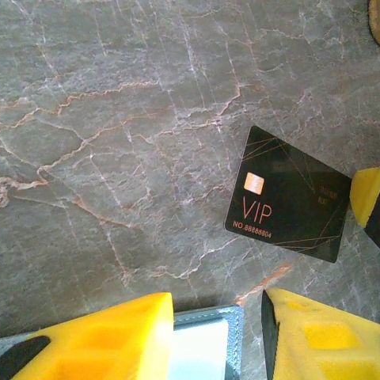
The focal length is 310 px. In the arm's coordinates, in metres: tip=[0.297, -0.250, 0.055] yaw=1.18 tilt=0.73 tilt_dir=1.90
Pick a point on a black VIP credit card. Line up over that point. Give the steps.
Black VIP credit card: pixel (291, 195)
Spot straight below the gripper: (159, 275)
Error right in the image ≈ 0.075 m
Error up in the image ≈ 0.032 m
Image right, in the arm's axes = (cos(yaw), sin(yaw)) = (cos(1.18), sin(1.18)) = (0.381, 0.925)
Image up, in the arm's axes = (-sin(yaw), cos(yaw)) = (-0.925, 0.381)
Move = error right × image right + error up × image up = 0.075 × (0.381, 0.925) + 0.032 × (-0.925, 0.381) = (-0.001, 0.082) m
New position = tip + move = (0.297, -0.250) + (-0.001, 0.082) = (0.296, -0.168) m
Distance to move = √((-0.001)² + 0.082²) = 0.082 m
Lined up already (within 0.02 m)? 0.082 ≥ 0.02, so no
